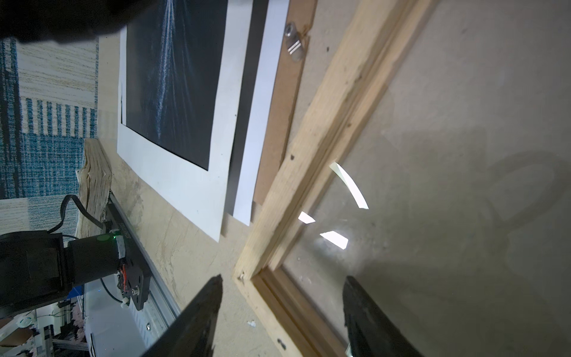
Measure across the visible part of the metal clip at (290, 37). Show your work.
True size ~ 2.1 cm
Edge pixels: (286, 25), (299, 60)
Apparent size = sqrt((299 - 286)**2 + (60 - 25)**2) = 37 px
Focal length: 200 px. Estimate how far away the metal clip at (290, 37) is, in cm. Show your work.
Distance from the camera = focal length * true size / apparent size = 200 * 2.1 / 37 = 11.4 cm
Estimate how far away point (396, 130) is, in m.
0.086
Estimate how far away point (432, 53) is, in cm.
7.7
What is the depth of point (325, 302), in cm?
11.2
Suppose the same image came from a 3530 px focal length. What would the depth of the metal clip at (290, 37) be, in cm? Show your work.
Distance from the camera = focal length * true size / apparent size = 3530 * 2.1 / 37 = 200.4 cm
